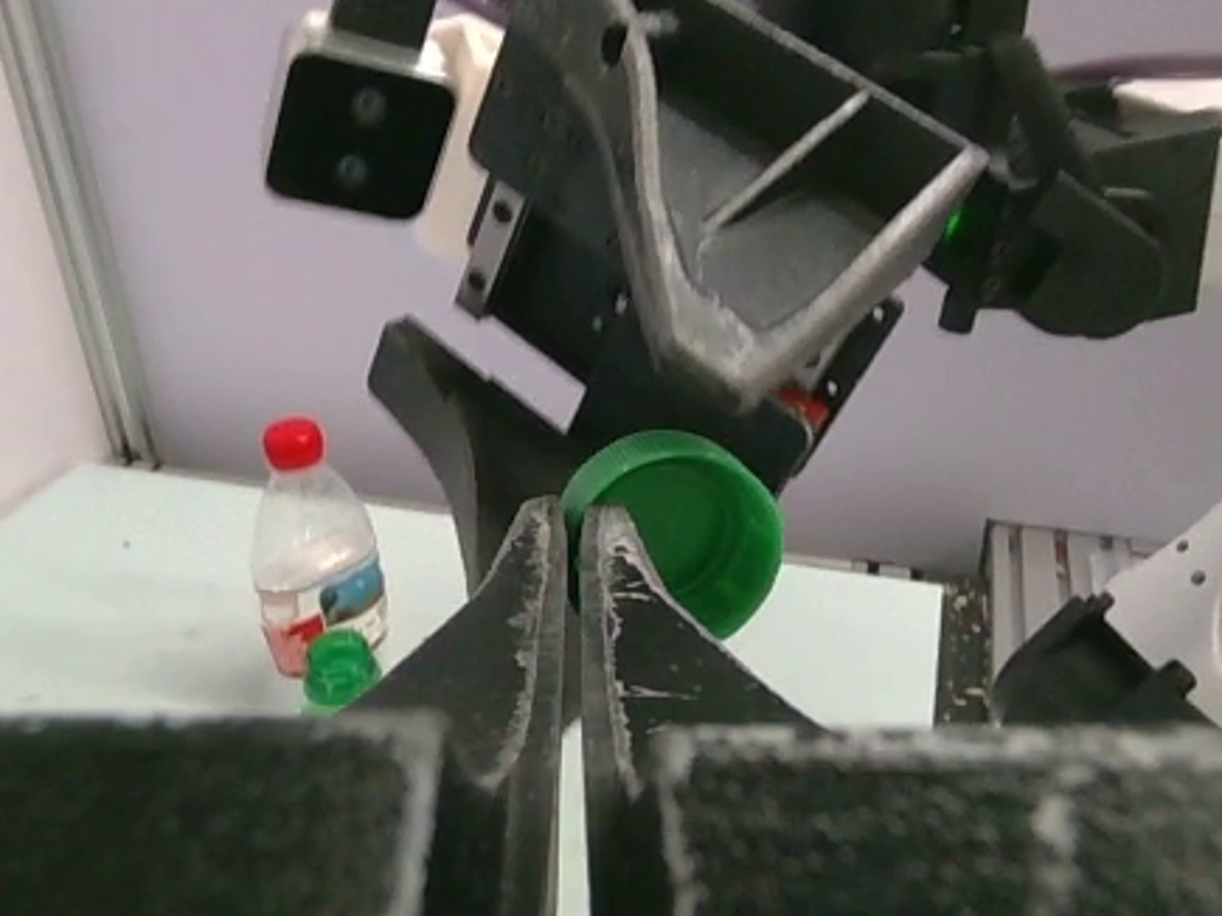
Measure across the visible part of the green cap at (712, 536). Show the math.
Physical size ~ 3.0 cm
Edge pixels: (599, 454), (774, 581)
Size in pixels = sqrt((774 - 599)**2 + (581 - 454)**2) = 216 px
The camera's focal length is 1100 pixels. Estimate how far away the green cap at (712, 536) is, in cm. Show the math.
Distance from the camera = focal length * physical size / size in pixels = 1100 * 3.0 / 216 = 15.3 cm
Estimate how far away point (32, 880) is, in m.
0.032
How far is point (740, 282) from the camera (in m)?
0.153
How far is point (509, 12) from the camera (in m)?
0.222
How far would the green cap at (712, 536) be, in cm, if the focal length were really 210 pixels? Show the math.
Distance from the camera = focal length * physical size / size in pixels = 210 * 3.0 / 216 = 2.9 cm
